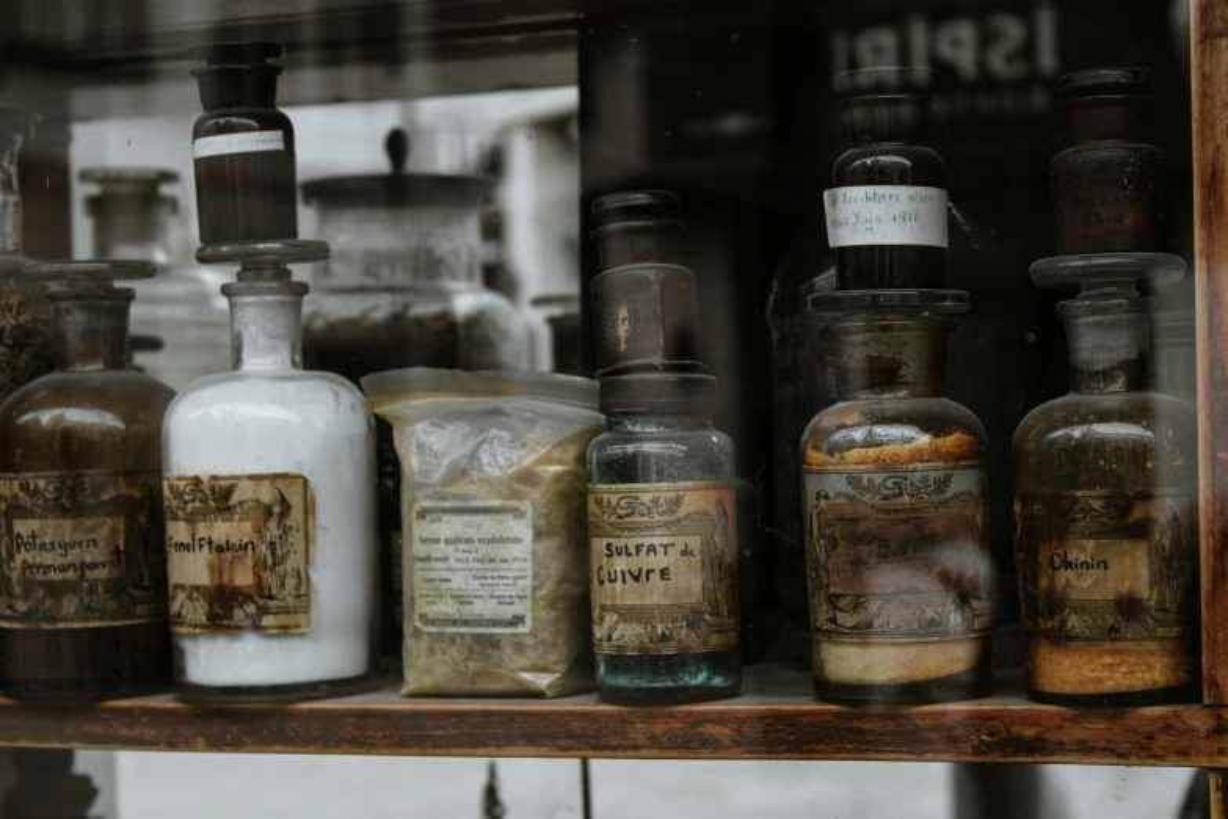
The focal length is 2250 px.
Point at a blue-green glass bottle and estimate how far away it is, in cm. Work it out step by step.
Location: (664, 543)
Edge pixels: (657, 374), (670, 703)
Size in the image = √((670 - 657)² + (703 - 374)²) = 329 px
True size ≈ 14.2 cm
Distance from the camera = focal length × true size / size in the image = 2250 × 14.2 / 329 = 97.1 cm
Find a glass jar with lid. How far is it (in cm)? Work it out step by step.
Location: (402, 303)
Edge pixels: (392, 651), (402, 134)
Size in the image = √((402 - 392)² + (651 - 134)²) = 517 px
True size ≈ 27.2 cm
Distance from the camera = focal length × true size / size in the image = 2250 × 27.2 / 517 = 118.4 cm
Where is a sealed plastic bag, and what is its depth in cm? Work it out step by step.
Location: (491, 529)
Edge pixels: (482, 372), (504, 692)
Size in the image = √((504 - 482)² + (692 - 372)²) = 321 px
True size ≈ 14.4 cm
Distance from the camera = focal length × true size / size in the image = 2250 × 14.4 / 321 = 100.9 cm
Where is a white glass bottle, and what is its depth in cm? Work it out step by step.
Location: (270, 507)
Edge pixels: (264, 243), (273, 698)
Size in the image = √((273 - 264)² + (698 - 243)²) = 455 px
True size ≈ 20.5 cm
Distance from the camera = focal length × true size / size in the image = 2250 × 20.5 / 455 = 101.4 cm
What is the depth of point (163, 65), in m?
1.199
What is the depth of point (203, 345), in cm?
118.1
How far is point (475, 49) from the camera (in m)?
1.207
